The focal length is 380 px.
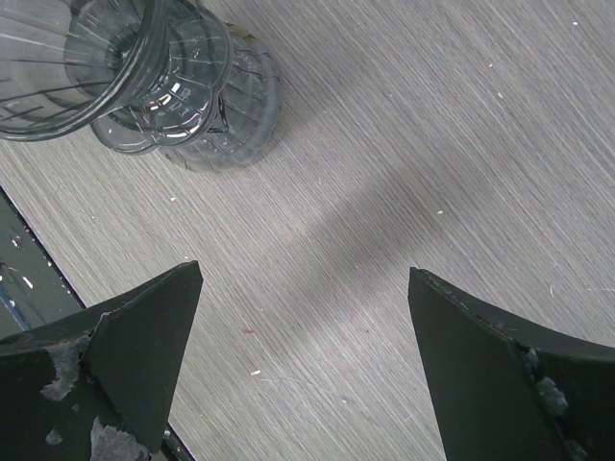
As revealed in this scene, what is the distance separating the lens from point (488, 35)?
26.0cm

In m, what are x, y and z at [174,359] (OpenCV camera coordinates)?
(-0.045, 0.043, 0.125)

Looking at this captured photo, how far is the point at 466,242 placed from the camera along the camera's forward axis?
0.897 feet

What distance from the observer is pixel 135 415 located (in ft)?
0.32

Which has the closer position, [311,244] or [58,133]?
[58,133]

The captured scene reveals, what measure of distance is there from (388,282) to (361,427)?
0.392 ft

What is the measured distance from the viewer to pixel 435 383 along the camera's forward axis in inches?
4.64

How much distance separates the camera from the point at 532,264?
0.875ft

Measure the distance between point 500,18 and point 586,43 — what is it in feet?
0.19

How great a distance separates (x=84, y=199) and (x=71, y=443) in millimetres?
299

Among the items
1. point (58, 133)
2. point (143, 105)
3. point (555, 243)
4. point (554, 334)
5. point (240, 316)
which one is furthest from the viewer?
point (240, 316)

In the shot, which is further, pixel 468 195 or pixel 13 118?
pixel 468 195

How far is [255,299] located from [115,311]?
214 millimetres

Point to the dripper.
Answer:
[144,77]

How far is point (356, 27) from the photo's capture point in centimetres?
27.5

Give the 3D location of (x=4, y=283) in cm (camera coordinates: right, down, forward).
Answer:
(-28.2, 5.0, 34.5)

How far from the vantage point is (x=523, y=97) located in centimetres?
25.9

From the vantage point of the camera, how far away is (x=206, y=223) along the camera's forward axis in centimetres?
30.7
